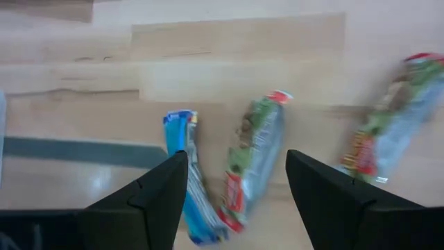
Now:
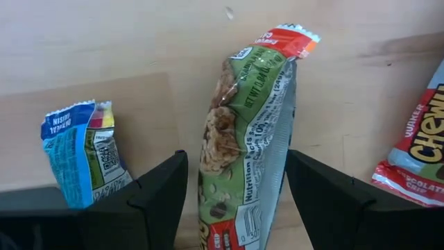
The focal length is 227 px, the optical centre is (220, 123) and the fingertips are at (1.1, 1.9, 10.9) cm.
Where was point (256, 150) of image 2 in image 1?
[258, 145]
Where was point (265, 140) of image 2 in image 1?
[264, 141]
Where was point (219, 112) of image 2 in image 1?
[244, 122]
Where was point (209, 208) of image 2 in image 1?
[230, 165]
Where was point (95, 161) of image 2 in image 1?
[186, 136]
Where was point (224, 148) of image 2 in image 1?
[243, 139]
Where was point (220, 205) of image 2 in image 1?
[235, 166]
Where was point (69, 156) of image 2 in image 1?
[176, 131]
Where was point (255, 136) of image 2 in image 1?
[259, 137]
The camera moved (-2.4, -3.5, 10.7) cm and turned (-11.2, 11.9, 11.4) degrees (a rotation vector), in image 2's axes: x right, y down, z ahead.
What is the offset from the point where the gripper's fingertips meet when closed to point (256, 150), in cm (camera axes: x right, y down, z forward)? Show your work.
In image 1: (258, 145)
Lens distortion: small
With the camera's turn undone = (258, 145) rotated by (11.2, -11.9, -11.4) degrees = (210, 97)
Disparity in y = 97 - 150 = -53 px
Pixels from centre = 97 - 123 = -26 px
Depth = (focal length * move down - pixels from centre * move ahead) / disparity = (227 * (-3.5) - (-26) * 10.7) / (-53) = (-794.5 - (-278.2)) / (-53) = -516.3 / (-53) = 9.7 cm
Right of the camera = (x - centre x) * depth / focal length = (256 - 220) * 9.7 / 227 = 1.5 cm
Down from the camera = (y - centre y) * depth / focal length = (150 - 123) * 9.7 / 227 = 1.2 cm
From the fingertips = (right, down, depth) - fingertips = (1.5, 1.2, 9.7) - (1.1, 1.9, 10.9) = (0.4, -0.7, -1.2) cm
If I closed now, would that point be between the fingertips? maybe
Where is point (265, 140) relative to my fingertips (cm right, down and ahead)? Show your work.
In image 1: (264, 141)
Lens distortion: small
With the camera's turn undone = (264, 141) rotated by (11.2, -11.9, -11.4) degrees = (215, 92)
Disparity in x = 215 - 265 = -50 px
Pixels from centre = 215 - 220 = -5 px
Depth = (focal length * move right - pixels from centre * move ahead) / disparity = (227 * (-2.4) - (-5) * 10.7) / (-50) = (-544.8 - (-53.5)) / (-50) = -491.3 / (-50) = 9.8 cm
Right of the camera = (x - centre x) * depth / focal length = (265 - 220) * 9.8 / 227 = 1.9 cm
Down from the camera = (y - centre y) * depth / focal length = (140 - 123) * 9.8 / 227 = 0.7 cm
From the fingertips = (right, down, depth) - fingertips = (1.9, 0.7, 9.8) - (1.1, 1.9, 10.9) = (0.8, -1.2, -1.1) cm
If I closed now, would that point be between the fingertips? maybe
